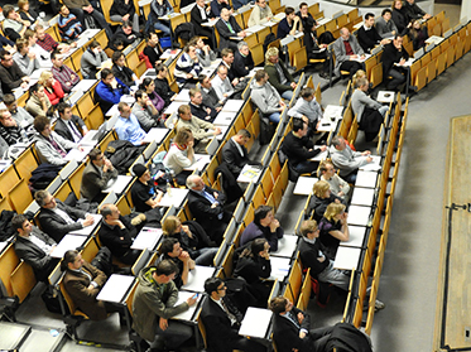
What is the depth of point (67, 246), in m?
6.258
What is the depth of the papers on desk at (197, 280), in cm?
604.7
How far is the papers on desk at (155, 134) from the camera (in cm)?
818.0
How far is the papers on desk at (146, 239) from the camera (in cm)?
646.1
